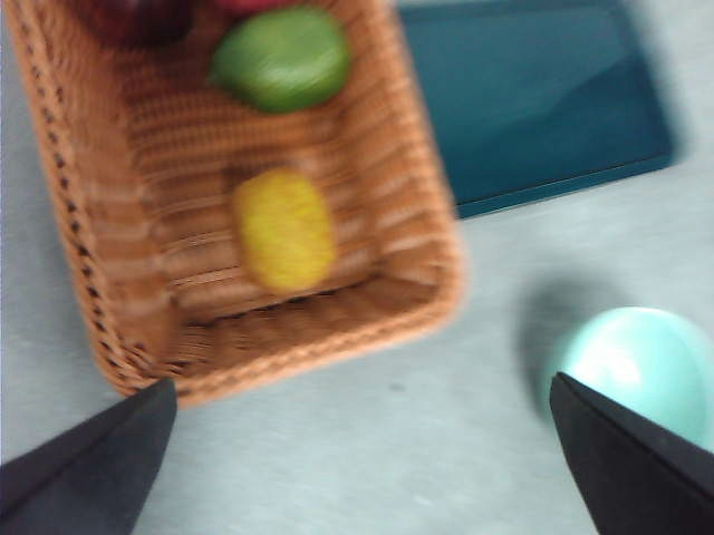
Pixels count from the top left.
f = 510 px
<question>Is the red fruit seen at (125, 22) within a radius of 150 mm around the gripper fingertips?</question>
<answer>No</answer>
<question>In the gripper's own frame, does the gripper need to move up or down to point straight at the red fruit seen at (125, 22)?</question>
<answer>Up</answer>
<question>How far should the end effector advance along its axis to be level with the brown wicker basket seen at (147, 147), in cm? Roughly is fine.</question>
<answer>20 cm</answer>
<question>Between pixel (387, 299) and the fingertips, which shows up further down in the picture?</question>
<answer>The fingertips</answer>
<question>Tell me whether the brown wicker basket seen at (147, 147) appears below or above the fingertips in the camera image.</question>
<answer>Above</answer>
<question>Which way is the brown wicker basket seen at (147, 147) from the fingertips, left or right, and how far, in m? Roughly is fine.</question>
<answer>Left: 0.13 m</answer>
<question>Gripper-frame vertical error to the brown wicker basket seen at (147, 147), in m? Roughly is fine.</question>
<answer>Up: 0.03 m</answer>
